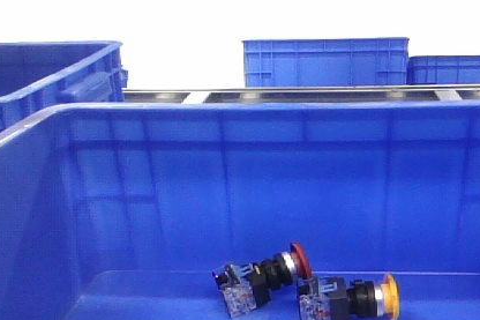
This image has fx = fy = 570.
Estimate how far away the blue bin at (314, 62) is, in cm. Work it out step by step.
True span ≈ 41.9 cm
Edges: (245, 64), (407, 61)
Span in the image = √((407 - 245)² + (64 - 61)²) = 162 px
Depth = focal length · true span / span in the image = 570 · 41.9 / 162 = 147.4 cm
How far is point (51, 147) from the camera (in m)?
0.459
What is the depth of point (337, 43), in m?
1.463
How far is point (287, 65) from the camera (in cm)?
149.0
